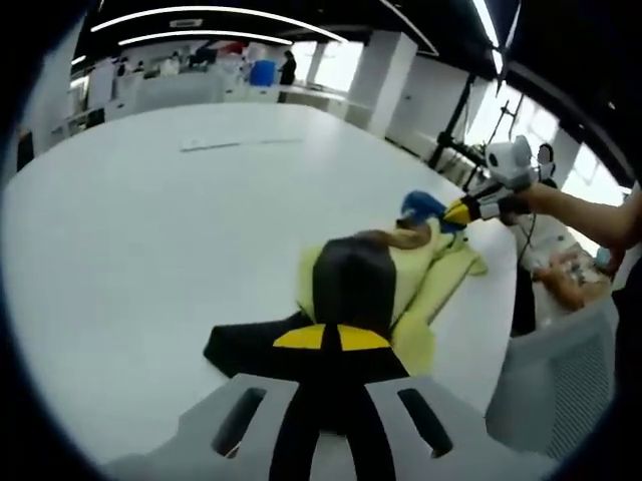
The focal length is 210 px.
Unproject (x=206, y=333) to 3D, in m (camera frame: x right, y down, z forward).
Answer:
(-0.089, 0.070, 0.123)

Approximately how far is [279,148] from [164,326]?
1.287 feet

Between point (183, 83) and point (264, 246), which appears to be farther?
point (183, 83)

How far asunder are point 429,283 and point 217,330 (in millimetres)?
217

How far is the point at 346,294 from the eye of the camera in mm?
138

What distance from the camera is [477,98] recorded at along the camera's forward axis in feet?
9.915

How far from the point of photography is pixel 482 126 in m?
3.199

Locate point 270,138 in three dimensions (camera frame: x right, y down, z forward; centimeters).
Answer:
(-13.8, -22.6, 44.8)

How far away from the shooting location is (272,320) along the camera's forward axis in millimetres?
148

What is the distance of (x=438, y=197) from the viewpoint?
46.3cm

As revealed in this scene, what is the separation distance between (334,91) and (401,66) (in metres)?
1.794

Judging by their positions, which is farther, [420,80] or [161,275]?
[420,80]

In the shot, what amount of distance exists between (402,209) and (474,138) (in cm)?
470.6

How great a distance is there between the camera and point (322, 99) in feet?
8.541

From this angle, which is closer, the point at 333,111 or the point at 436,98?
the point at 333,111

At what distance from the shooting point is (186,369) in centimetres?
9.7

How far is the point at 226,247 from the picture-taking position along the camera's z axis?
0.616 feet
